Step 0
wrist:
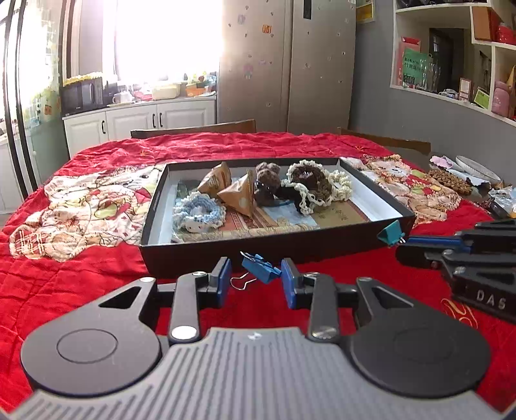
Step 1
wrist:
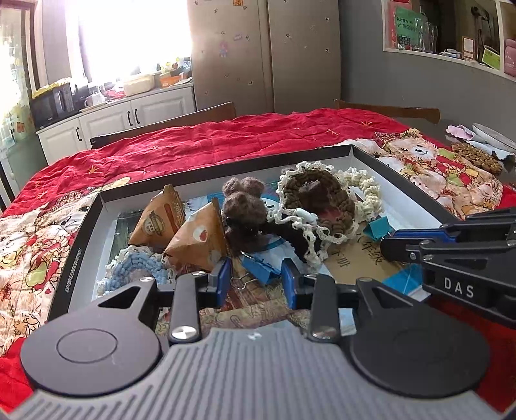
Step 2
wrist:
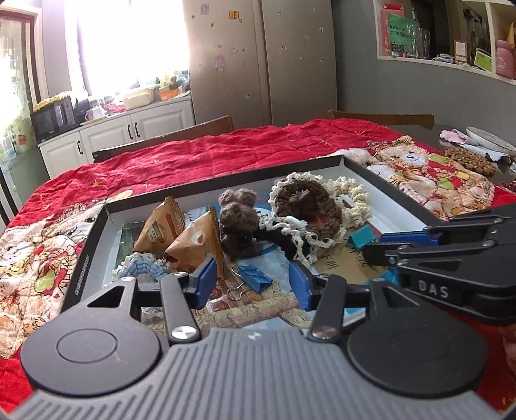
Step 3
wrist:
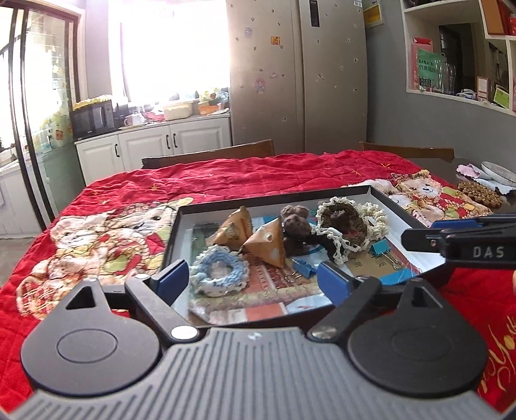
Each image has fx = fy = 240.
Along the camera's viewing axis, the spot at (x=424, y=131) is 101.8cm out.
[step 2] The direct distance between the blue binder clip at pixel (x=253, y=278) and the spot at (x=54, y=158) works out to 208.0cm.
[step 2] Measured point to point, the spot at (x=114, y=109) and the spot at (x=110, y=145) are 28.3cm apart.
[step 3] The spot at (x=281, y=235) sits 27.0cm from the camera.
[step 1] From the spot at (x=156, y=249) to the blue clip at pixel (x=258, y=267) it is 8.5cm.
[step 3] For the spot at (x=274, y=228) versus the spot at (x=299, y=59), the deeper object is the spot at (x=299, y=59).
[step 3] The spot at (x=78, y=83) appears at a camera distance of 162.1cm.
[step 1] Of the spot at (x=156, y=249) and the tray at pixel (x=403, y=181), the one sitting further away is the tray at pixel (x=403, y=181).
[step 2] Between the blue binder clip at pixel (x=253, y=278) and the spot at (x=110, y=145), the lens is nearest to the blue binder clip at pixel (x=253, y=278).
